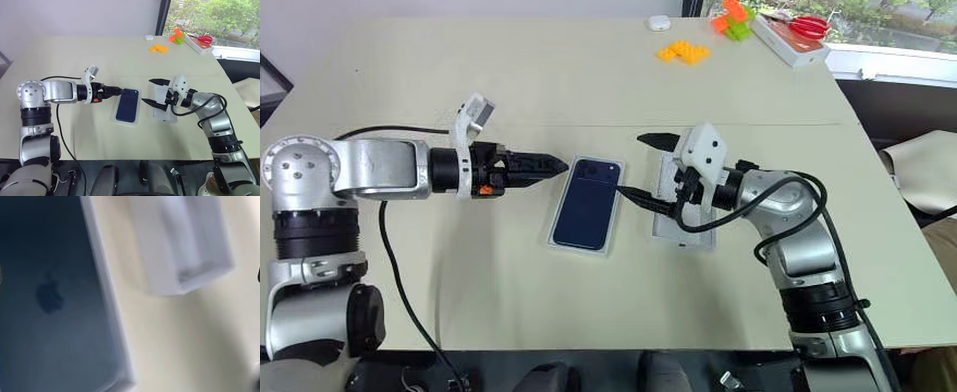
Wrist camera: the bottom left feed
Tell me the distance from the viewpoint to the surface at x=186, y=218. Measure in cm.

32.8 centimetres

Tell me the distance from the viewpoint to the surface at x=163, y=318. Measure in cm.

29.2 centimetres

Tell me the distance from the viewpoint to the surface at x=109, y=211. Measure in cm.

25.0 centimetres

Tell me the distance from the viewpoint to the surface at x=180, y=315. Measure in cm.

31.0 centimetres

Tell me the distance from the viewpoint to the surface at x=57, y=270. Measure in cm.

18.6 centimetres

Tell me the distance from the viewpoint to the surface at x=156, y=197. Measure in cm.

28.6 centimetres

Work out how far the surface at x=216, y=246 is from the camera's viewpoint. Measure in cm.

35.0 centimetres

